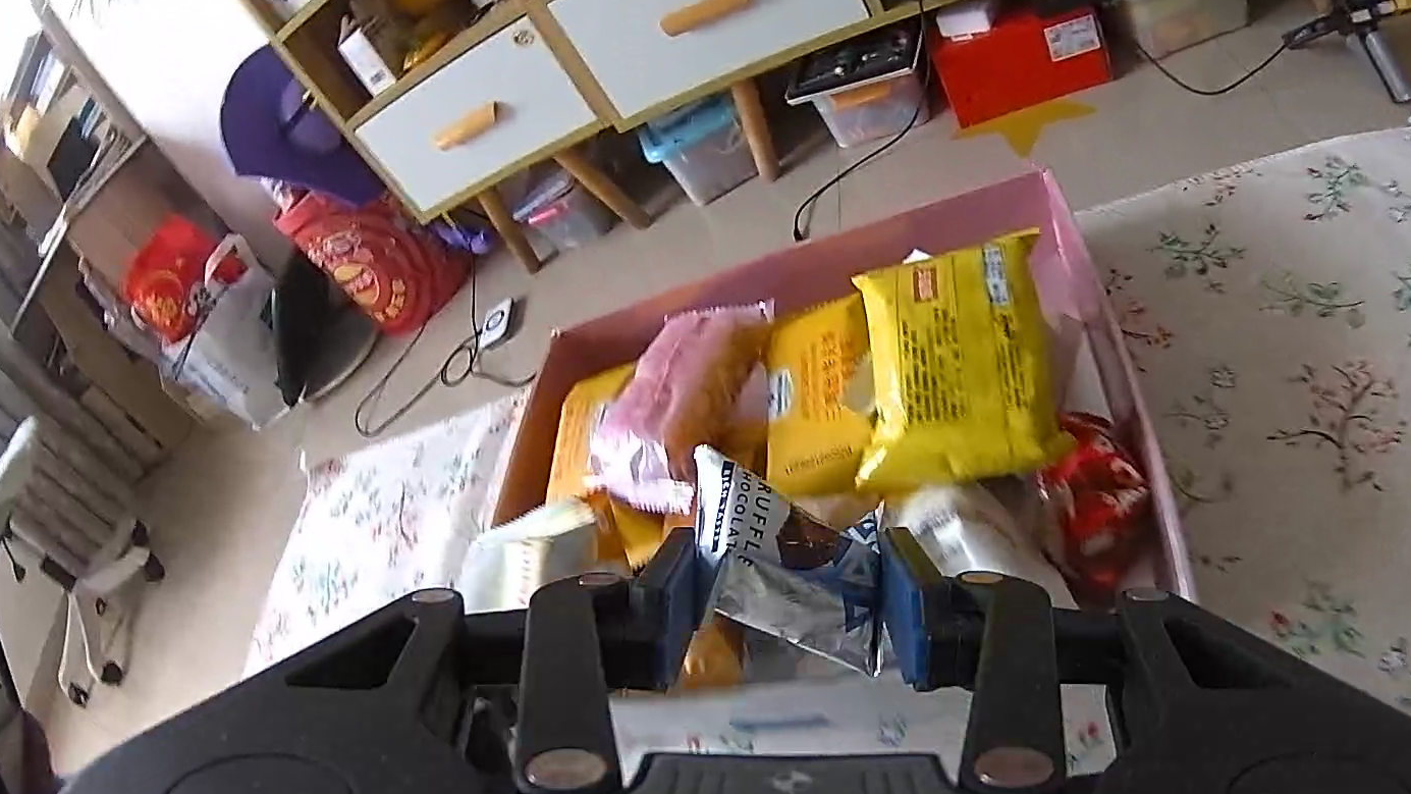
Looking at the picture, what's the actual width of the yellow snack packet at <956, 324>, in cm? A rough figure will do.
5 centimeters
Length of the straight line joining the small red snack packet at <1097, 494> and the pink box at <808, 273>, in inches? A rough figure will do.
7 inches
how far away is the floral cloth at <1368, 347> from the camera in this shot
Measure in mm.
221 millimeters
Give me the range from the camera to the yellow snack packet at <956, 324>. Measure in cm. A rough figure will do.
21 centimeters
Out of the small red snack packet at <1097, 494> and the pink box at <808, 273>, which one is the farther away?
the pink box
